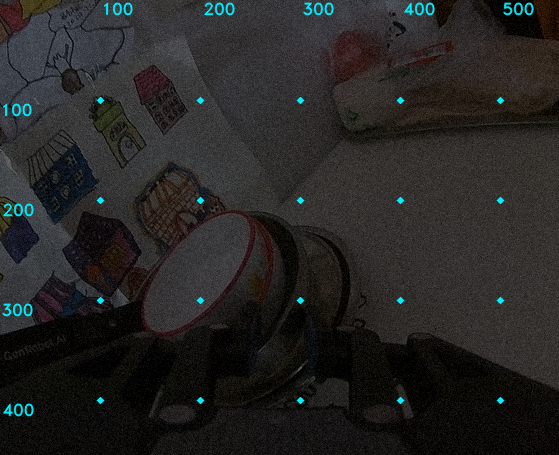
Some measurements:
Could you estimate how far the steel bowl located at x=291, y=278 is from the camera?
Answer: 15.7 cm.
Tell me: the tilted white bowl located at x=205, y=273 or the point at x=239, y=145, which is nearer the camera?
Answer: The tilted white bowl located at x=205, y=273.
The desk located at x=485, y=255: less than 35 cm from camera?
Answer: Yes.
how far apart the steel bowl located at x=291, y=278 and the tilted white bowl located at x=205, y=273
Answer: 4.7 cm.
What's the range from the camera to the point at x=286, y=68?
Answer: 38.4 cm.
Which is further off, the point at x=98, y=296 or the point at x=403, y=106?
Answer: The point at x=403, y=106.
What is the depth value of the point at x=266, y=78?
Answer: 37.1 cm.
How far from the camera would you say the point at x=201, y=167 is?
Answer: 33.3 cm.
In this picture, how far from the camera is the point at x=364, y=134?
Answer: 39.1 cm.
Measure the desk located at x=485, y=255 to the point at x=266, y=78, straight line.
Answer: 29.5 cm.
